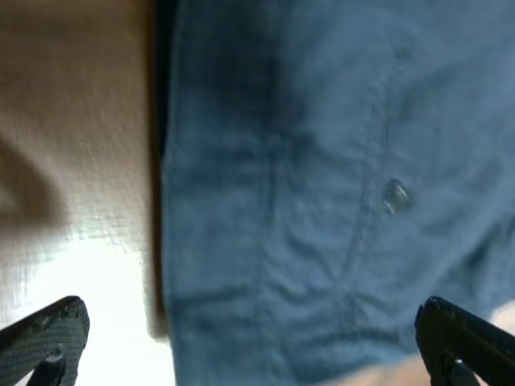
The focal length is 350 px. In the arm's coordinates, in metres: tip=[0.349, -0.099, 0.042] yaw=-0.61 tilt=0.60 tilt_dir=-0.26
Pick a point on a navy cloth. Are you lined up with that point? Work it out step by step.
Navy cloth: pixel (379, 121)
Going straight down, the gripper lands at: (177, 246)
Error right in the picture: about 0.113 m
Error up in the picture: about 0.047 m
Picture right, in the arm's axes = (cos(yaw), sin(yaw)) = (cos(-0.61), sin(-0.61)) = (0.820, -0.573)
Picture up, in the arm's axes = (-sin(yaw), cos(yaw)) = (0.573, 0.820)
Move = error right * picture right + error up * picture up = 0.113 * (0.820, -0.573) + 0.047 * (0.573, 0.820) = (0.120, -0.026) m
Goal = tip + move = (0.349, -0.099) + (0.120, -0.026) = (0.469, -0.125) m
Length of the move = sqrt(0.120^2 + (-0.026)^2) = 0.123 m
Lined up (within 0.02 m)? 0.123 >= 0.02, so no
